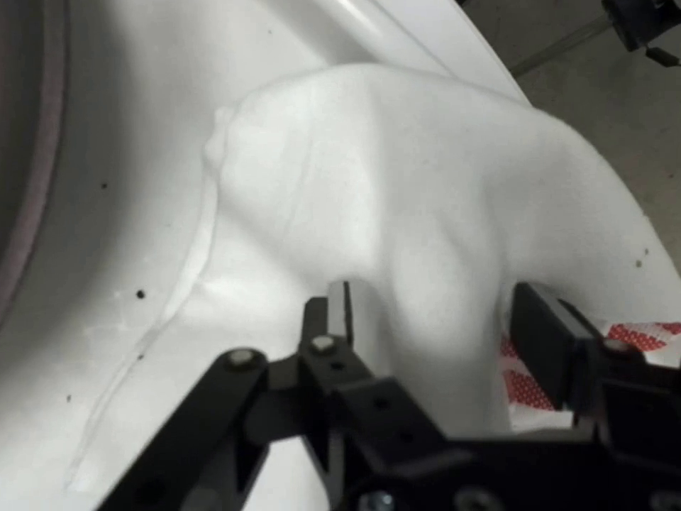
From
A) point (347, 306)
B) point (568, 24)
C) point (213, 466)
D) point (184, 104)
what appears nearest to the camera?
point (213, 466)

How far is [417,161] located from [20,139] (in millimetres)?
129

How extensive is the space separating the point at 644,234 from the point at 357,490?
116mm

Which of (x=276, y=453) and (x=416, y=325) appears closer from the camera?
(x=416, y=325)

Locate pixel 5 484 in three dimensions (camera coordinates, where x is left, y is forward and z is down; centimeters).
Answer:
(12.2, 18.9, 8.4)

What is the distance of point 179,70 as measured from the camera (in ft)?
0.581

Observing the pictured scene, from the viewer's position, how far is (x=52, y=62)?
0.398 ft

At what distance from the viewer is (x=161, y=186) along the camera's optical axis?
18.1cm

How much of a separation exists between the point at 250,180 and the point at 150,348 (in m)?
0.071

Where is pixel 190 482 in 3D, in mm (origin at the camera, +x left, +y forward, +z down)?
(24, 84, 37)

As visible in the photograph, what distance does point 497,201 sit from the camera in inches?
6.27

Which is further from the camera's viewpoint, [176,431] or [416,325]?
[416,325]

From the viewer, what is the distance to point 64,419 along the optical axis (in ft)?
0.619

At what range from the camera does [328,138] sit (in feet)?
0.531

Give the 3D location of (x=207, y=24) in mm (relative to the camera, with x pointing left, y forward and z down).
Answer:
(45, 175, -78)

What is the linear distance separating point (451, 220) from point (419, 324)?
1.30 inches

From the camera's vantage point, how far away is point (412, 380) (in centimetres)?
15.8

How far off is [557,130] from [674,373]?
0.240 ft

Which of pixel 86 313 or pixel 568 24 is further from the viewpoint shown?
pixel 568 24

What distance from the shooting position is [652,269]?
6.02 inches

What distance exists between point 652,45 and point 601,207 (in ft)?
3.912

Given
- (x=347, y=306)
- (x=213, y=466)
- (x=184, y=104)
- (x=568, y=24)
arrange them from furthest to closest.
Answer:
1. (x=568, y=24)
2. (x=184, y=104)
3. (x=347, y=306)
4. (x=213, y=466)

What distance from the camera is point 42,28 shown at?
122mm
